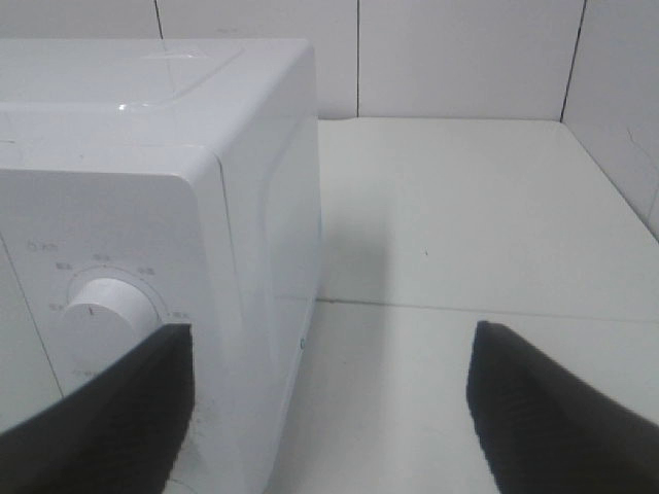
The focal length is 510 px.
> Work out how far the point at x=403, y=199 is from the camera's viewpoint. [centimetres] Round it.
approx. 70 centimetres
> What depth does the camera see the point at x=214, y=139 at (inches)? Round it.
approx. 9 inches
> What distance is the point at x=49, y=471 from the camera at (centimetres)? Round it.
approx. 6 centimetres
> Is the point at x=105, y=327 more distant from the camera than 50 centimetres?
no
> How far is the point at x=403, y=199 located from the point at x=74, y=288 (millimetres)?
approx. 524 millimetres
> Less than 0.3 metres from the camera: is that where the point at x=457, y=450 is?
no
